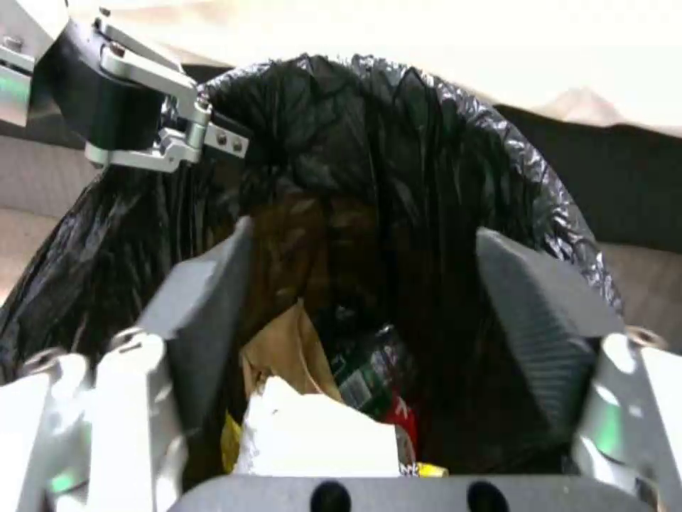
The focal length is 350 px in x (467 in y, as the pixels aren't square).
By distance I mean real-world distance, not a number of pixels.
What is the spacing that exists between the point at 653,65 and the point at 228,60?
0.50 m

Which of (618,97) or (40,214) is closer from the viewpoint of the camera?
(618,97)

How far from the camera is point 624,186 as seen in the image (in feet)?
1.49

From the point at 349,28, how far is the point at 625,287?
0.50 meters

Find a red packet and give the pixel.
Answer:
(401, 419)

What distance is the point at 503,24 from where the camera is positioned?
385 millimetres

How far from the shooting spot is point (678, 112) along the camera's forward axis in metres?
0.38

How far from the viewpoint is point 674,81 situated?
37.1 cm

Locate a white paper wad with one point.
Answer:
(320, 433)

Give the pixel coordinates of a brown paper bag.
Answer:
[284,348]

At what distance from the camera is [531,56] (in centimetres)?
39.0

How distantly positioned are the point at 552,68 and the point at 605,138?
0.367 ft

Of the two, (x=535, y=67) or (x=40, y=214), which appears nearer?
(x=535, y=67)

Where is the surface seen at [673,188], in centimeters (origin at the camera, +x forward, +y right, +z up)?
(44.8, 43.7, 7.3)

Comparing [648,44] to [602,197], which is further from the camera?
[602,197]

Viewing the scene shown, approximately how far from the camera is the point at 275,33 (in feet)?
1.41

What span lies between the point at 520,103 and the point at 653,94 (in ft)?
0.45

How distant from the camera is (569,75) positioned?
390 mm

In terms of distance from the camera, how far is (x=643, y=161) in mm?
437

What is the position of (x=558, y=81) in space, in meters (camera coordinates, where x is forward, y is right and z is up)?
(0.393, 0.250, 0.156)
